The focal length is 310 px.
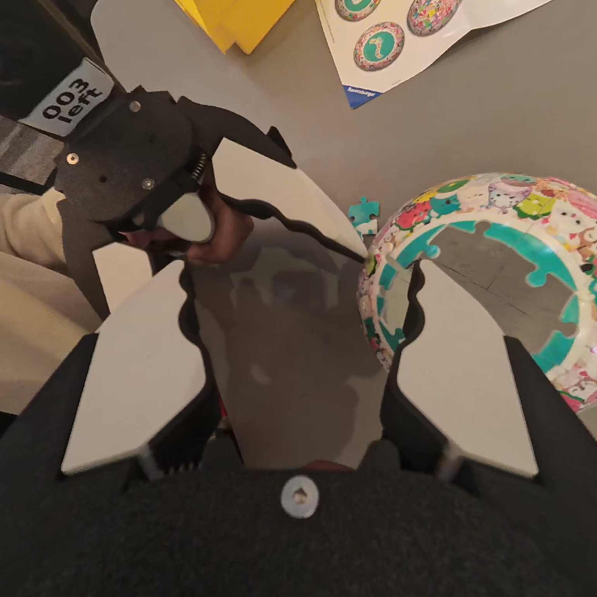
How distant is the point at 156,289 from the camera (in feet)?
0.337

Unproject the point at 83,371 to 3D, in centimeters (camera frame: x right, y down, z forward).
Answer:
(-5.1, 1.7, 7.6)

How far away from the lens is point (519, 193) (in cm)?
11.8

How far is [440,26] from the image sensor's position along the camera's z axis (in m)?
0.241

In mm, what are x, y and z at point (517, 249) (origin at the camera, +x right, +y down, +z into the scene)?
(80, -18, 111)

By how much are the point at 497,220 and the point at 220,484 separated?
12.4cm

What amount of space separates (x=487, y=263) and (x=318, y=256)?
0.180 m

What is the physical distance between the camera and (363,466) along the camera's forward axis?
59 millimetres

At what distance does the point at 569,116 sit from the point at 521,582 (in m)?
0.285

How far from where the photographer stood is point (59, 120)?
0.462ft

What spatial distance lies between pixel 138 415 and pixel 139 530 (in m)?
0.024

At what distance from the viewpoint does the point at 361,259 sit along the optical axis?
0.505ft

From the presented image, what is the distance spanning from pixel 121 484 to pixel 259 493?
0.082 feet

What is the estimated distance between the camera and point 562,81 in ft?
0.692

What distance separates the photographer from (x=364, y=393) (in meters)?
0.264

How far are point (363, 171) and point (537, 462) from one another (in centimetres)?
25.7

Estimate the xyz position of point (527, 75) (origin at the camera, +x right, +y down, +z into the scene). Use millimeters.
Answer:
(171, -166, 220)

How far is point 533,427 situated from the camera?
2.52 inches
